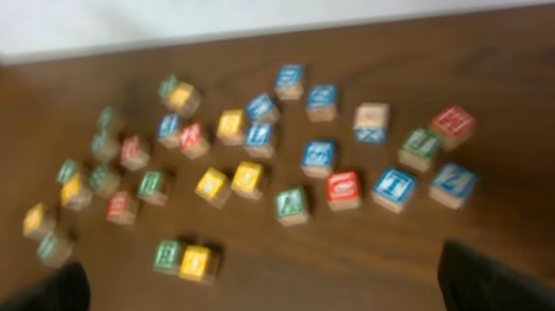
Can you see whether the point at column 9, row 148 or the point at column 180, row 125 is farther from the camera?
the point at column 9, row 148

How far away from the viewer does the point at column 416, row 117 sit?
41.5 centimeters

camera to the point at column 523, row 23 distance pls
42.7 centimeters

Quick sanity check: the point at column 347, row 243 more than 16 centimeters out from the camera? Write 1 for yes and 0 for no.
1

How far is the point at column 329, row 292 to the point at column 180, row 125?
30.3 centimeters

I want to know how far the point at column 403, row 229 is from the camera.
36.5 centimeters

